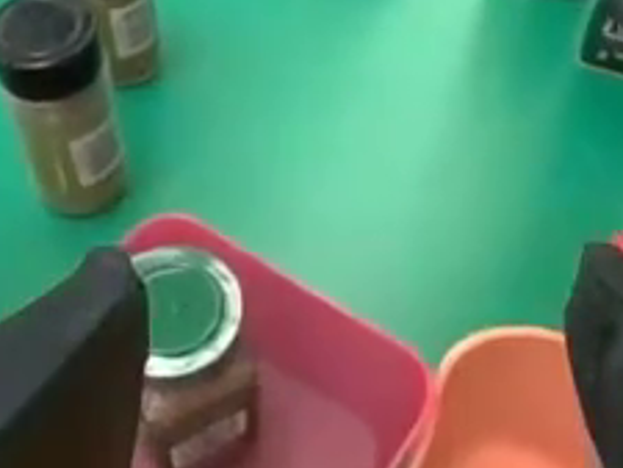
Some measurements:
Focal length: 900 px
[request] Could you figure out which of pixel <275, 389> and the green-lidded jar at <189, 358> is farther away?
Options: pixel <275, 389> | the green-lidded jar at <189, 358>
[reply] pixel <275, 389>
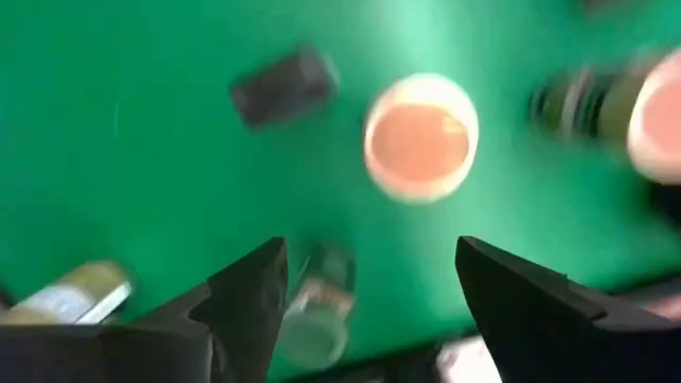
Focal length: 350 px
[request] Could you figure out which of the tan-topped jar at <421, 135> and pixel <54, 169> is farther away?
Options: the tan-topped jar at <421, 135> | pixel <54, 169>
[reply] pixel <54, 169>
